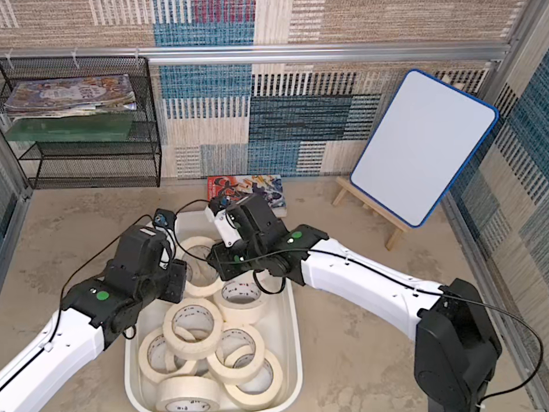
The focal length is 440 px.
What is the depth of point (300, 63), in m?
1.020
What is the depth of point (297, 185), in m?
1.229
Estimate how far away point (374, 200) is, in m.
1.075
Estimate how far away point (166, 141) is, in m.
1.180
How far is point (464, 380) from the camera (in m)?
0.493
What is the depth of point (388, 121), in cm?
102.8
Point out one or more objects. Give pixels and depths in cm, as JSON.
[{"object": "black wire shelf rack", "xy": [92, 118], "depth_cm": 82.9}, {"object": "green book on shelf", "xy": [103, 126], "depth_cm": 104.1}, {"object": "colourful book on shelf", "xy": [102, 92], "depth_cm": 87.8}, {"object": "blue framed whiteboard", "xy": [427, 128], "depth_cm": 87.7}, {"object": "wooden easel stand", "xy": [359, 196], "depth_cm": 108.8}]
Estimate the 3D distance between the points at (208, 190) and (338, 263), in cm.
64.7
